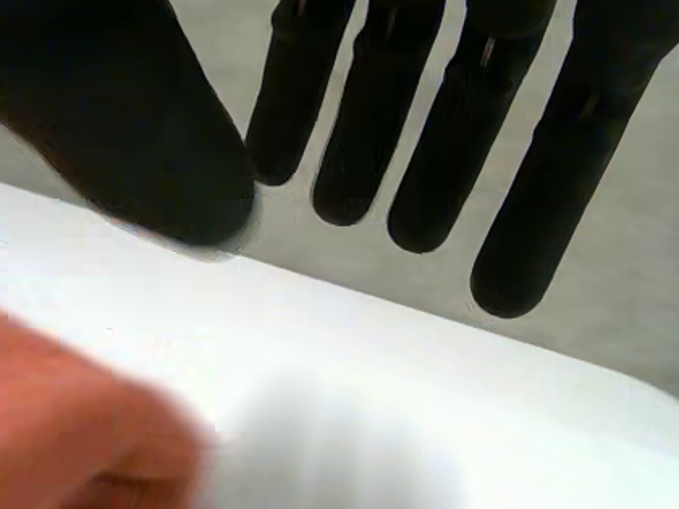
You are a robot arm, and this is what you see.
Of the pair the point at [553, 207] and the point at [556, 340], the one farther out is the point at [556, 340].
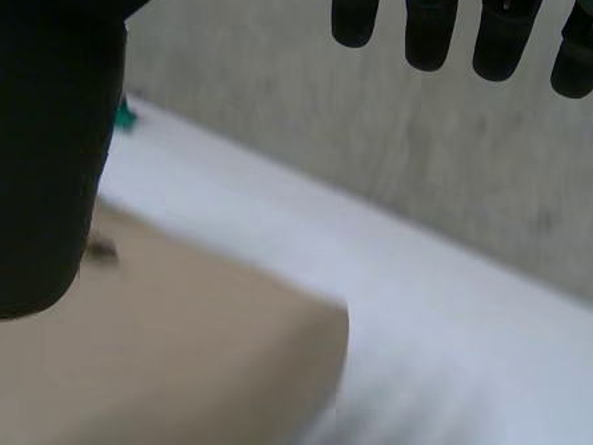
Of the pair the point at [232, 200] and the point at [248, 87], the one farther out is the point at [248, 87].
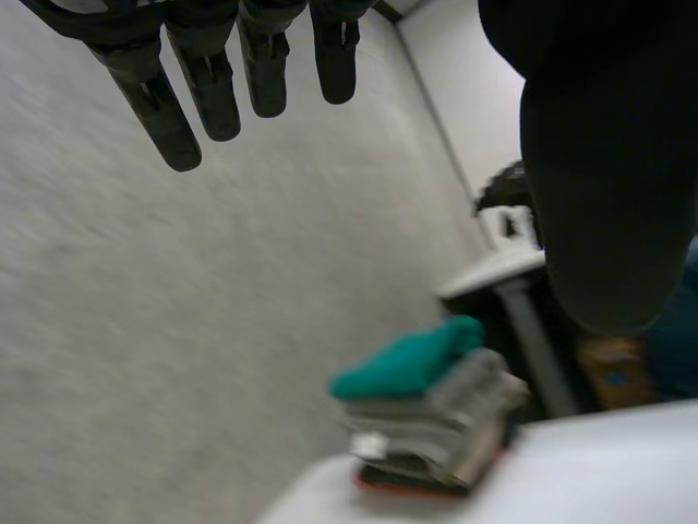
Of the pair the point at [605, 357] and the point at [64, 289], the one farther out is the point at [605, 357].
